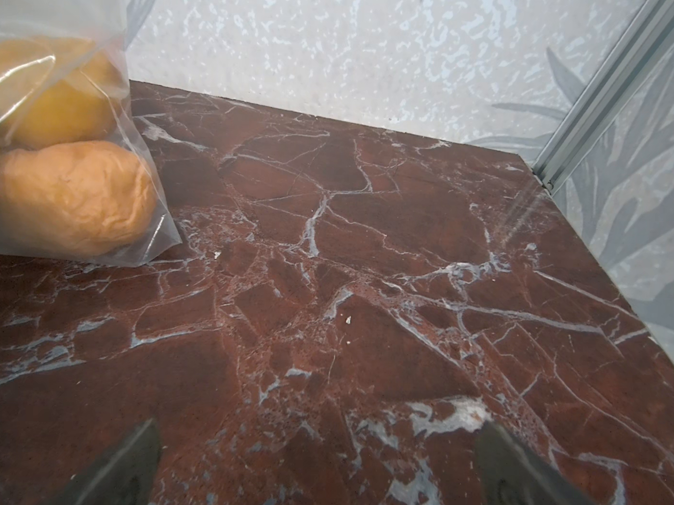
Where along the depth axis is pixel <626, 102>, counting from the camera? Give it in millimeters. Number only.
395
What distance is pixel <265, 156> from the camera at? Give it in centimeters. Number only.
32.5
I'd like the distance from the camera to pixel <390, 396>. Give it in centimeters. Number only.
19.0
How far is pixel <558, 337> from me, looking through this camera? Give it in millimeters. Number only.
251
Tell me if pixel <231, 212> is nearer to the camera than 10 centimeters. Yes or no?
no
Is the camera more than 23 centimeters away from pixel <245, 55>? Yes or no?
yes
